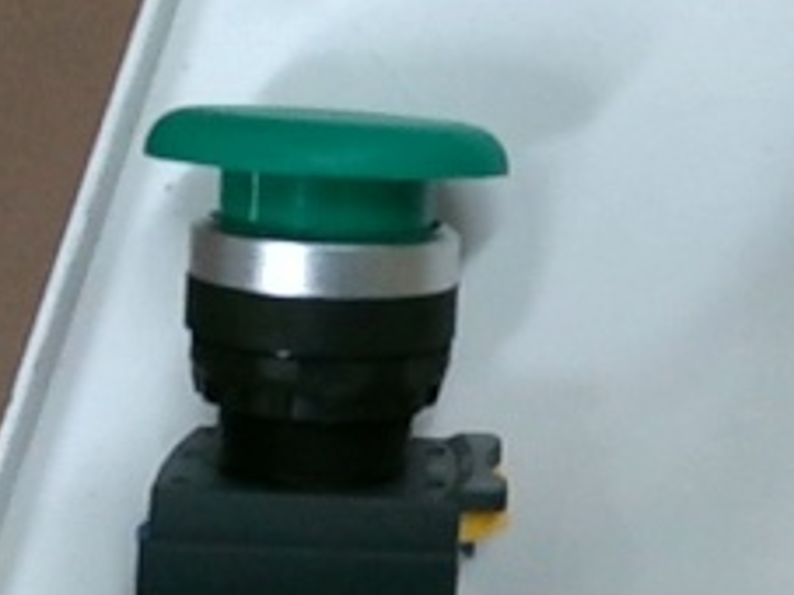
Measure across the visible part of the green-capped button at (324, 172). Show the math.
True size ~ 1.3 cm
Opposite edges: (322, 240), (327, 111)
Size in pixels = sqrt((327 - 322)**2 + (240 - 111)**2) = 129 px
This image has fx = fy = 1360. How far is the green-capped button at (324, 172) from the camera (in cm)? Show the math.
Depth = focal length * true size / size in pixels = 1360 * 1.3 / 129 = 13.7 cm
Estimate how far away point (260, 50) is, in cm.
16.0
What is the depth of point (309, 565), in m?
0.135
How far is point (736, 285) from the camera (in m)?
0.165
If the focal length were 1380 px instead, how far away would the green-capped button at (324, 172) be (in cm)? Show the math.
Depth = focal length * true size / size in pixels = 1380 * 1.3 / 129 = 13.9 cm
